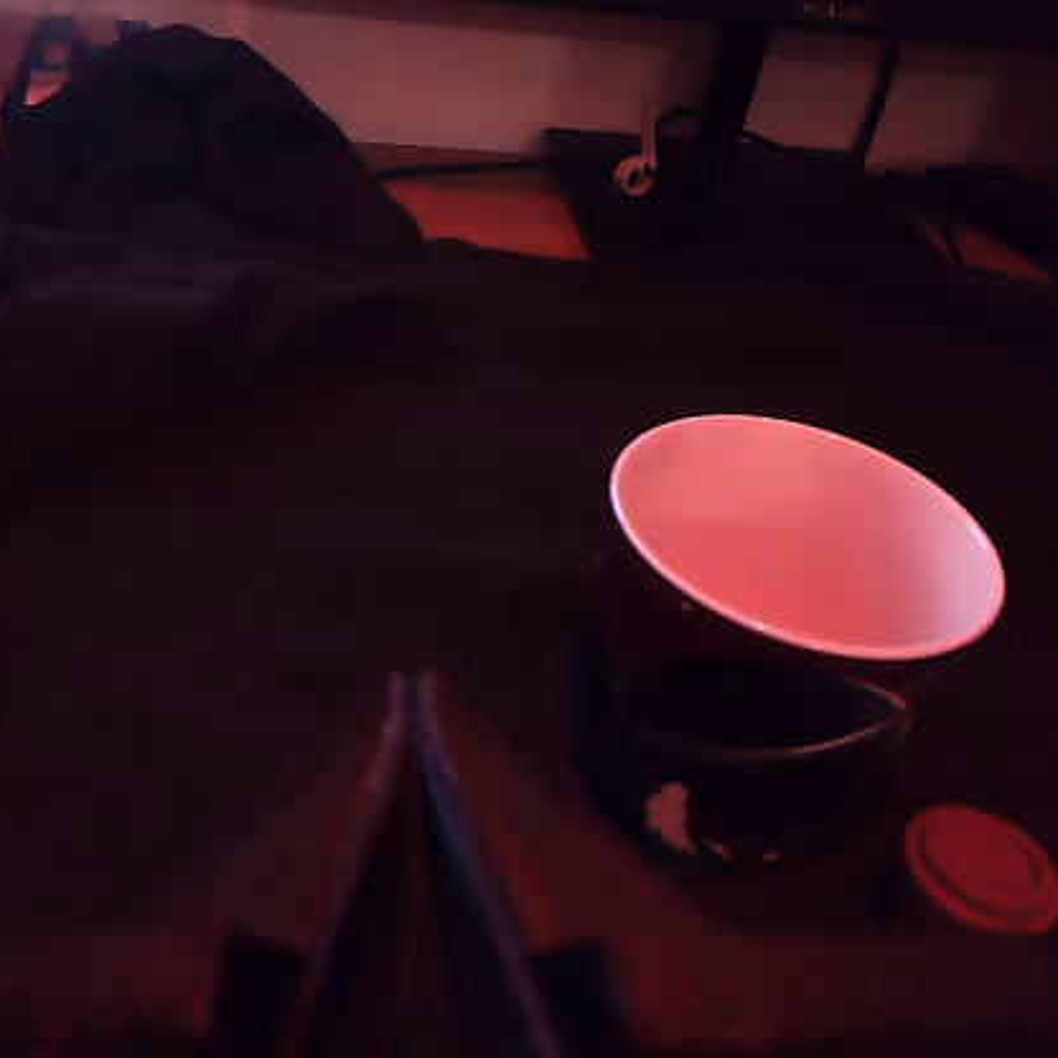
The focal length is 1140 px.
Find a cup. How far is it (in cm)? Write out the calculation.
Position in the image: (789, 576)
Edges: (744, 864), (827, 429)
Apparent size = √((827 − 744)² + (864 − 429)²) = 443 px
Physical size ≈ 10.3 cm
Distance from the camera = focal length × physical size / apparent size = 1140 × 10.3 / 443 = 26.5 cm
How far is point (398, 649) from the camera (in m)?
0.305
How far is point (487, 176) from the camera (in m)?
0.625
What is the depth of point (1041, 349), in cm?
45.8
